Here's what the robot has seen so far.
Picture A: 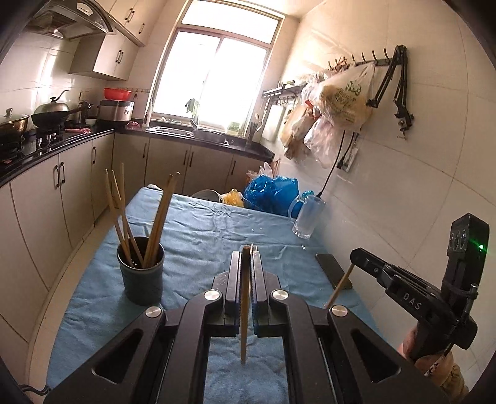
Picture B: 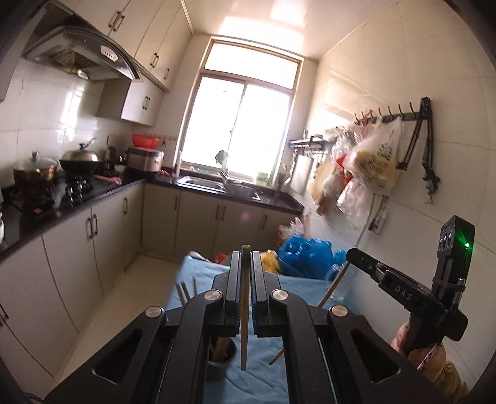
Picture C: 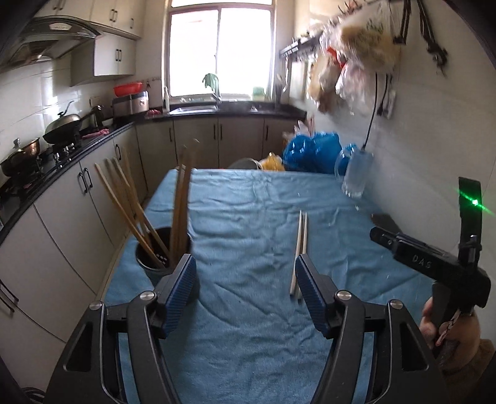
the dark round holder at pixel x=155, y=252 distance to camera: 9.9 inches
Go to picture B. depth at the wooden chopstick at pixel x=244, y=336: 4.3 inches
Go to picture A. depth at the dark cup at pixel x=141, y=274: 9.4 inches
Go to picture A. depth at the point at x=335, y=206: 31.9 inches
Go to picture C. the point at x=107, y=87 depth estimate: 49.9 inches
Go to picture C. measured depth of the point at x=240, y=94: 70.7 inches
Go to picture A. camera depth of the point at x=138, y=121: 66.6 inches
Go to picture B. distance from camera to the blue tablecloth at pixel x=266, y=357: 14.4 inches
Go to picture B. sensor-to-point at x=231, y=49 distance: 69.5 inches
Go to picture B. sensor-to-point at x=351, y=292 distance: 31.7 inches
